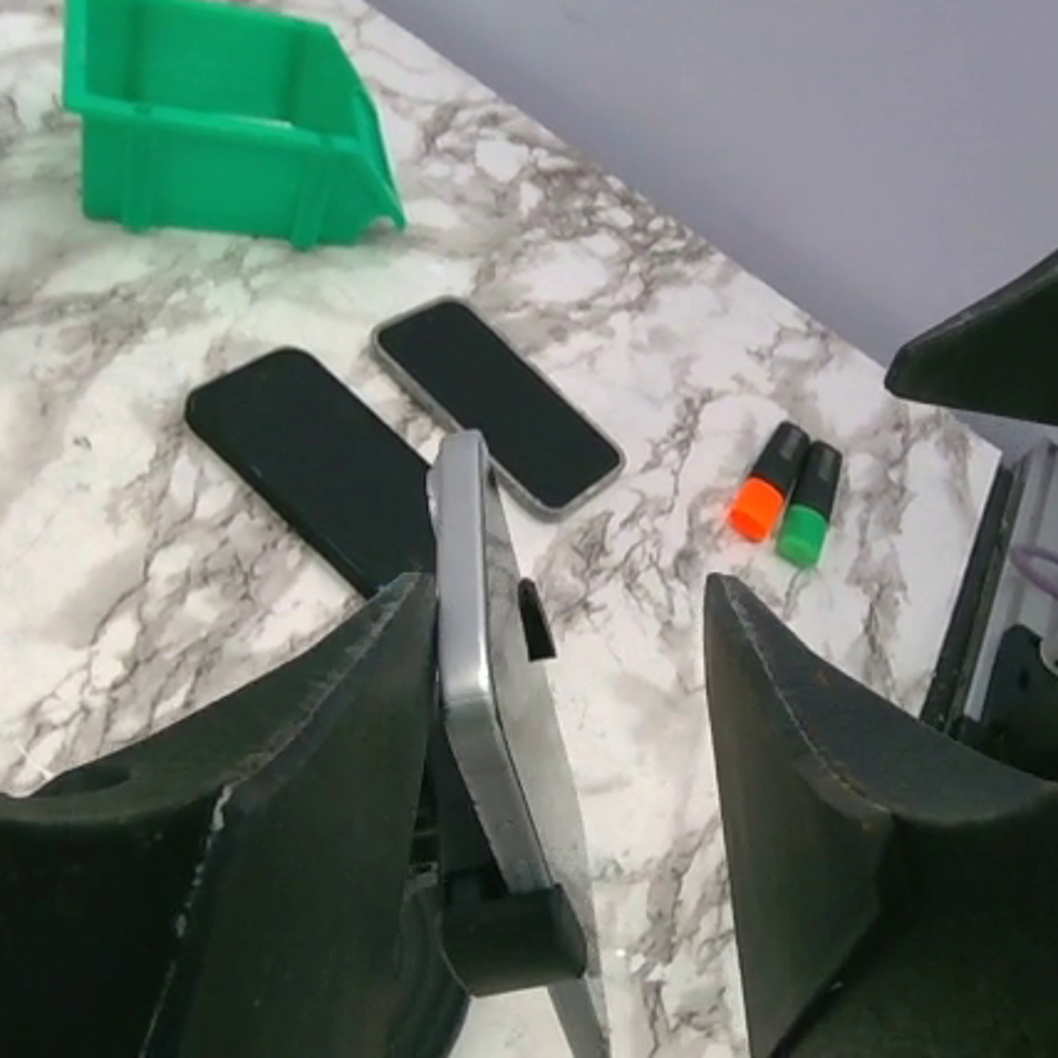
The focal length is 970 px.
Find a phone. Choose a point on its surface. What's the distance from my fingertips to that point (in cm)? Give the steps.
Where the fingertips would meet: at (571, 599), depth ≈ 14.9 cm
Phone: at (444, 353), depth ≈ 55.3 cm
Forward = object depth − fingertip depth = 55.3 − 14.9 = 40.4 cm
Right of the fingertips ≈ -9.0 cm
Down from the fingertips ≈ -8.8 cm
Total distance = √(forward² + right² + down²) = √(40.4² + (-9.0)² + (-8.8)²) = 42.3 cm
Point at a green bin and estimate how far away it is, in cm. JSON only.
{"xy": [224, 154], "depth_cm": 51.0}
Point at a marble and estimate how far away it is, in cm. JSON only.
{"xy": [48, 576], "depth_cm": 39.7}
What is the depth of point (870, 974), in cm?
6.1
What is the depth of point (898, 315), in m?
0.757
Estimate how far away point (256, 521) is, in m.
0.451
